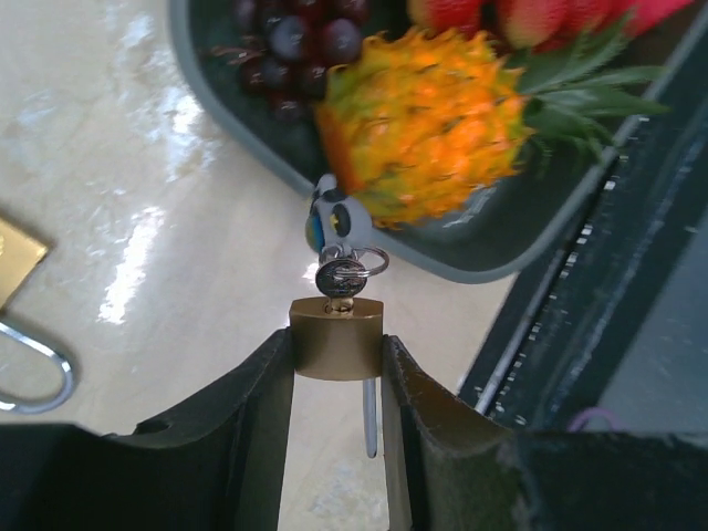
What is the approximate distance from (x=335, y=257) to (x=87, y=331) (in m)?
0.219

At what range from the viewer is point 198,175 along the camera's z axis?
0.268m

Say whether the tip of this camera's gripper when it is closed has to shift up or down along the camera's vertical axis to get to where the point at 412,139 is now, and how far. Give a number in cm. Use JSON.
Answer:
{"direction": "up", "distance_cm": 8.3}

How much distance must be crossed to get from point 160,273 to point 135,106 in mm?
102

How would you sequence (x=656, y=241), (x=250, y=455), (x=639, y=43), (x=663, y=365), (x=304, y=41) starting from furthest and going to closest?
1. (x=663, y=365)
2. (x=656, y=241)
3. (x=639, y=43)
4. (x=304, y=41)
5. (x=250, y=455)

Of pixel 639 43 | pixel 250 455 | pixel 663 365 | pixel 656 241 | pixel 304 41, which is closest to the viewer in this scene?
pixel 250 455

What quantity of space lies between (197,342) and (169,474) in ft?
0.880

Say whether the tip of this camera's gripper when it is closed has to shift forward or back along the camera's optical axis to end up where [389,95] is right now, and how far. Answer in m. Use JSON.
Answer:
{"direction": "forward", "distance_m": 0.049}

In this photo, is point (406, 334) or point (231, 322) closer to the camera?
point (231, 322)

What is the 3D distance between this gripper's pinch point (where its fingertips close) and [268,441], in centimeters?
6.0

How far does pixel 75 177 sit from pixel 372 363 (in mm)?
220

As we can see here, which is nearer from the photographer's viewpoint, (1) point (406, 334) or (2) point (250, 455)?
(2) point (250, 455)

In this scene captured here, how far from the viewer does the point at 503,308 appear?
36.4 cm

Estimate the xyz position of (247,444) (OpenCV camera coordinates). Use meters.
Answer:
(-0.019, 0.030, 0.073)

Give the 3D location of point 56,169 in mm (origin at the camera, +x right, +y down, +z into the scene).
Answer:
(-176, -57, 246)

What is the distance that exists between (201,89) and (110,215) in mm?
112

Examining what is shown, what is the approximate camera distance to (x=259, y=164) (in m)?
0.277

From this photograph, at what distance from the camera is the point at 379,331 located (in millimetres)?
139

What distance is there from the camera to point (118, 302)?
0.905ft

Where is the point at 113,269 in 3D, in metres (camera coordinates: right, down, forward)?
(-0.156, 0.000, 0.270)

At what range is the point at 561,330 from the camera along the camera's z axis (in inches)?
14.96

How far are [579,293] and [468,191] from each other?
8.06 inches

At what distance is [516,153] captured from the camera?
231mm

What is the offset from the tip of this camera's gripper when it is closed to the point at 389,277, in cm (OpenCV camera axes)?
(3.0, -1.8, 17.6)

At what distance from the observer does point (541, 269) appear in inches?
14.36

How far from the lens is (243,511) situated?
0.231 feet
